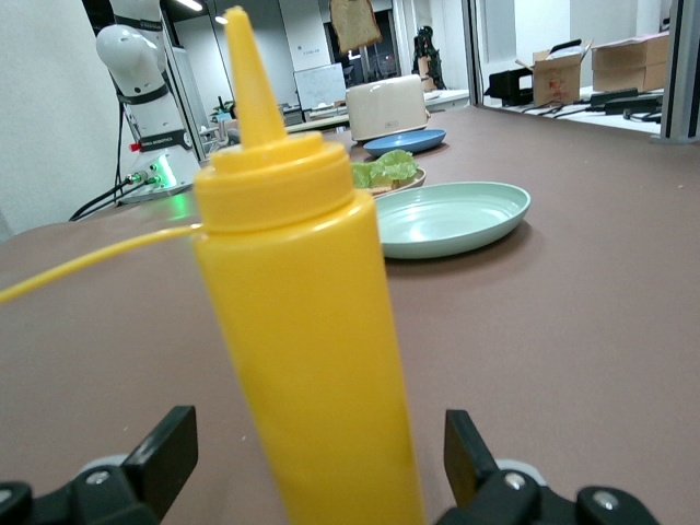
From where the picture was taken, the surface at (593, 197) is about 469mm away.
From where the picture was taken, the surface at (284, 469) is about 118mm away.
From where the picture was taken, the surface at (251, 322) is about 98mm away.
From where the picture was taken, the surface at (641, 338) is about 239mm away.
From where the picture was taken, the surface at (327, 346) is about 98mm away.
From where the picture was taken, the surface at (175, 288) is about 455mm away.
